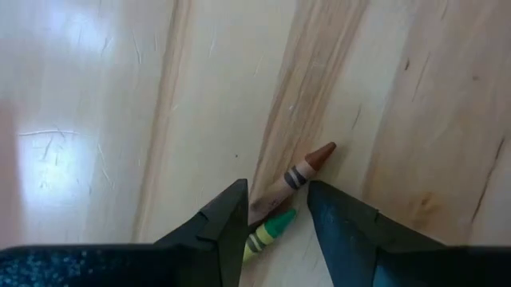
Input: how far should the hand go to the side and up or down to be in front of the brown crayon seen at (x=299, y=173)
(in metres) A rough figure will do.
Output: Right 0.01 meters, then up 0.01 meters.
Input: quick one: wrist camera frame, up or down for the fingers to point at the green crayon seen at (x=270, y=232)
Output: Down.
